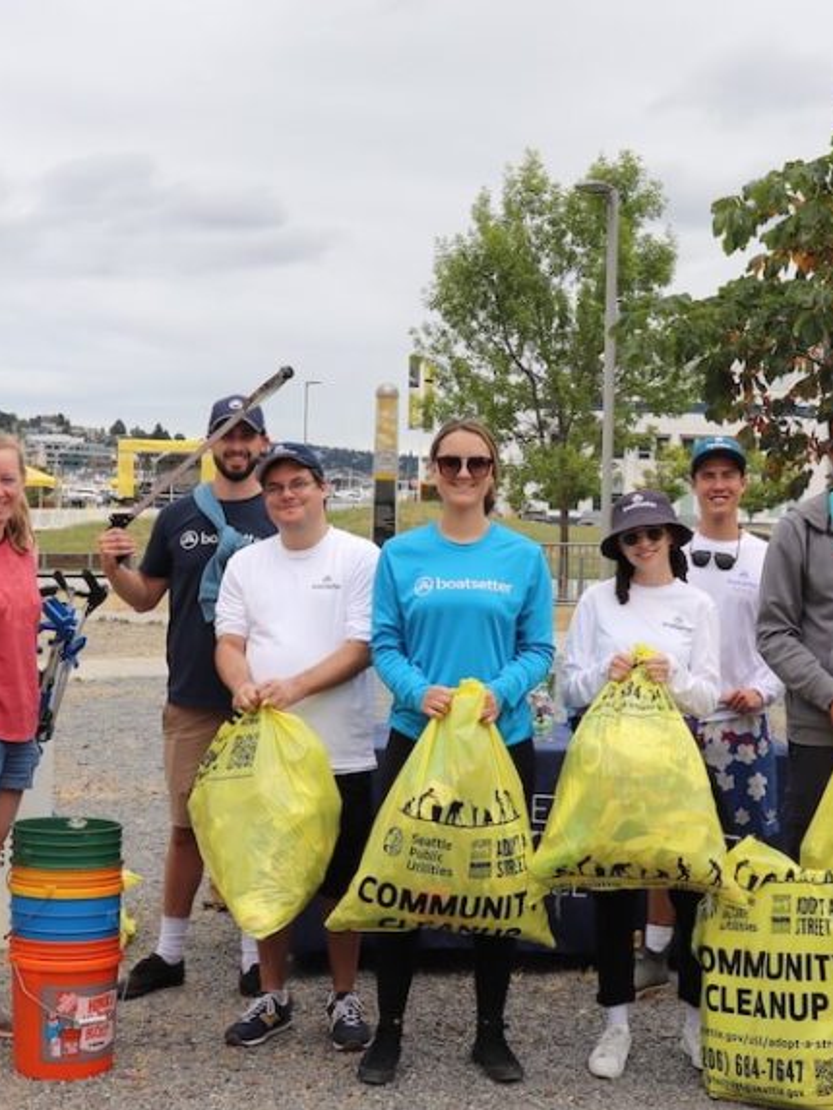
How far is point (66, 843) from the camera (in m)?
4.254
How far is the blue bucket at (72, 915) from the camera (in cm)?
421.1
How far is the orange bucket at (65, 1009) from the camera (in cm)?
420.7
